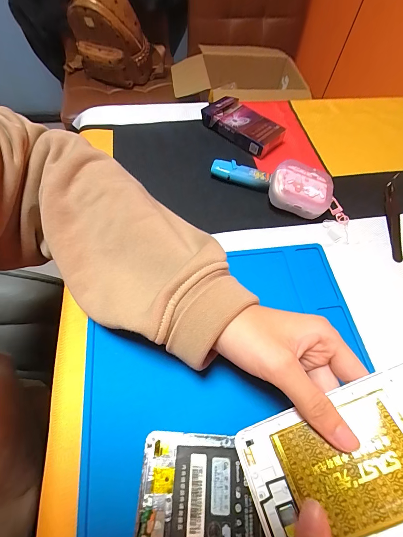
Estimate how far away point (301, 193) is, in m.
0.289
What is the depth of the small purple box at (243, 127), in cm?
37.0
